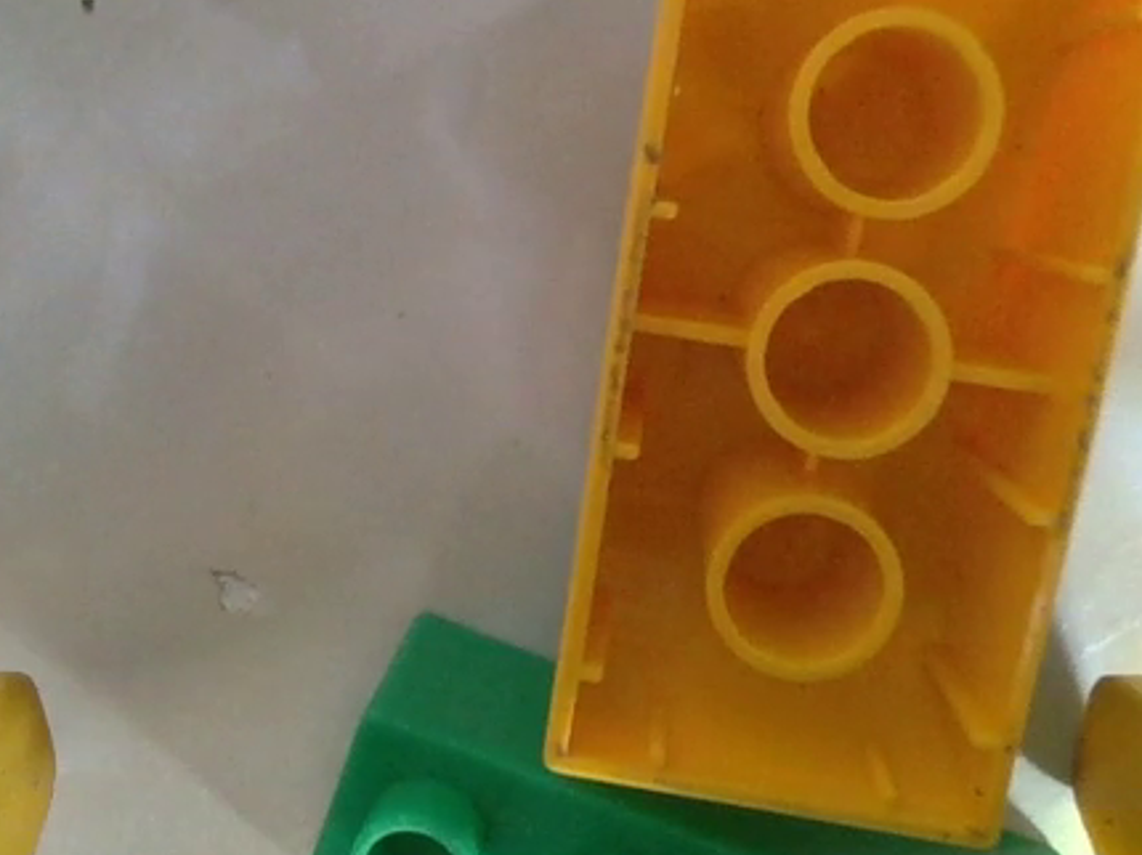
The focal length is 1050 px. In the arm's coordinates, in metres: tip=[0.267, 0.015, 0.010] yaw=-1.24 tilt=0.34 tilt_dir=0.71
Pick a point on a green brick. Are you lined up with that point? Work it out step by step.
Green brick: at (585, 853)
Where the gripper would land: (565, 727)
Gap right in the picture ≈ 0.004 m
Gap up in the picture ≈ 0.000 m
Picture right, in the arm's axes = (cos(yaw), sin(yaw)) = (cos(-1.24), sin(-1.24)) = (0.325, -0.946)
Picture up, in the arm's axes = (-sin(yaw), cos(yaw)) = (0.946, 0.325)
Move = gap right × picture right + gap up × picture up = 0.004 × (0.325, -0.946) + 0.000 × (0.946, 0.325) = (0.001, -0.004) m
New position = tip + move = (0.267, 0.015) + (0.001, -0.004) = (0.268, 0.011) m
Distance to move = √(0.001² + (-0.004)²) = 0.004 m
Lined up (within 0.02 m)? 0.004 < 0.02, so yes
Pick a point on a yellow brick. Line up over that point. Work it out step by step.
Yellow brick: at (877, 351)
Where the gripper would land: (565, 727)
Gap right in the picture ≈ 0.024 m
Gap up in the picture ≈ 0.036 m
Picture right, in the arm's axes = (cos(yaw), sin(yaw)) = (cos(-1.24), sin(-1.24)) = (0.325, -0.946)
Picture up, in the arm's axes = (-sin(yaw), cos(yaw)) = (0.946, 0.325)
Move = gap right × picture right + gap up × picture up = 0.024 × (0.325, -0.946) + 0.036 × (0.946, 0.325) = (0.042, -0.011) m
New position = tip + move = (0.267, 0.015) + (0.042, -0.011) = (0.309, 0.004) m
Distance to move = √(0.042² + (-0.011)²) = 0.043 m
Lined up to begin with (within 0.02 m)? 0.043 ≥ 0.02, so no
